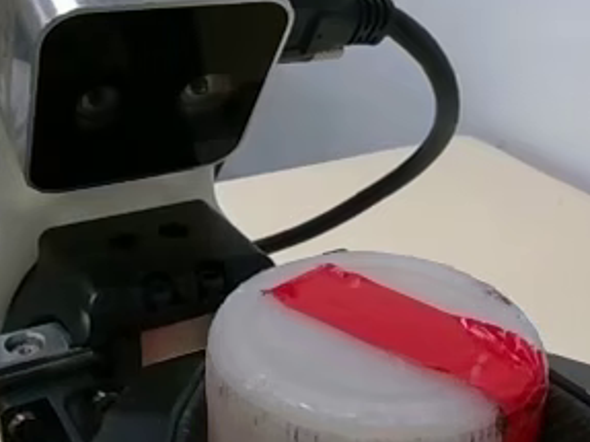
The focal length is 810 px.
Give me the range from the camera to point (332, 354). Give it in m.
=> 0.08 meters
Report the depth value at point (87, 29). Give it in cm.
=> 11 centimeters
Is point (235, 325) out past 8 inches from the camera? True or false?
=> False
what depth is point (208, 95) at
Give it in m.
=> 0.14 meters
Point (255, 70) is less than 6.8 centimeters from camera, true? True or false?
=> False
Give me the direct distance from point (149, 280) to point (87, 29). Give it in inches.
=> 2 inches
